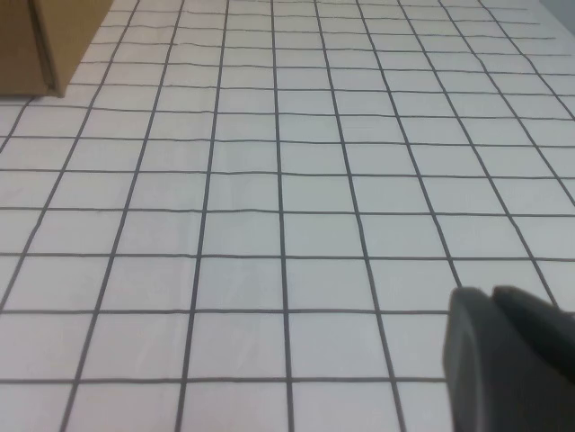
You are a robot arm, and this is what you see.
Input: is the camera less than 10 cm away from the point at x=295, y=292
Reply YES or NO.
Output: NO.
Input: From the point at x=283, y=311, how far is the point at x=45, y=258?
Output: 13.6 cm.
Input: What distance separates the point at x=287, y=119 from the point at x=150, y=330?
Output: 21.3 cm.
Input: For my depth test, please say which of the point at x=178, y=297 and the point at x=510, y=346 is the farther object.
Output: The point at x=178, y=297.
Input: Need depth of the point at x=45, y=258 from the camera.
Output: 30.2 cm.
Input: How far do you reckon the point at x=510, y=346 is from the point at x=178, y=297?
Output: 22.8 cm.
